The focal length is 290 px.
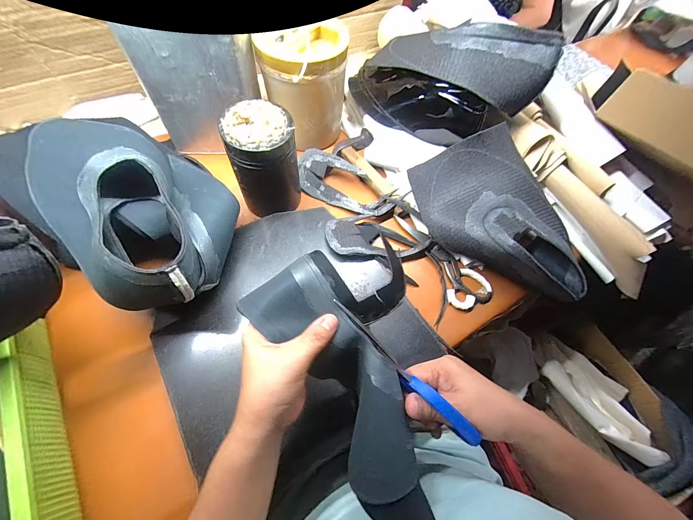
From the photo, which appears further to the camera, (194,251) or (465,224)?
(465,224)

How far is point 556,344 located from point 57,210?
3.254 ft

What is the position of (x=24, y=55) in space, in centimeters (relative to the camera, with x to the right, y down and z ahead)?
(-45.2, -28.8, 40.9)

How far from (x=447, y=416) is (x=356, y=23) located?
73.6 cm

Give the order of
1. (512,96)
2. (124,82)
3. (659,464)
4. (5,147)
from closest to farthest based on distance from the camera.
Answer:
(5,147) < (512,96) < (124,82) < (659,464)

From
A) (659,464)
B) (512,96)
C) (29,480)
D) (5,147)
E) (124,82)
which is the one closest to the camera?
(29,480)

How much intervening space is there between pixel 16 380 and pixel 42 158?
0.237m

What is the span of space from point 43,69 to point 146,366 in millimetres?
467

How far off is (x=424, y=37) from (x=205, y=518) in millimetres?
638

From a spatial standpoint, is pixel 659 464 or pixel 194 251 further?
pixel 659 464

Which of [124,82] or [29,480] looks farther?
[124,82]

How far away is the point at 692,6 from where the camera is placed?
69.2 centimetres

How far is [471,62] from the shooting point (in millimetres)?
407

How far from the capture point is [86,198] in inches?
13.02

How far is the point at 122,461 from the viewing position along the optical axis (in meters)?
0.340

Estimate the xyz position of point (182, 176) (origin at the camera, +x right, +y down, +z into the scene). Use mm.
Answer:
(-222, -114, 396)

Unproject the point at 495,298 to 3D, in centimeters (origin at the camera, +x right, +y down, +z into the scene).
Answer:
(22.3, 5.8, 43.5)

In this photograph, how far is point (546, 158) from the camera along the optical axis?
0.455 metres

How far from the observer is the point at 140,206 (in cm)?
37.7

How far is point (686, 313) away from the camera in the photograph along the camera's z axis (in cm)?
75.1

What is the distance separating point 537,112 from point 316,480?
2.148 ft

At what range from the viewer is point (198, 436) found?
0.325 meters

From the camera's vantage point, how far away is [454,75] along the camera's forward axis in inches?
16.24
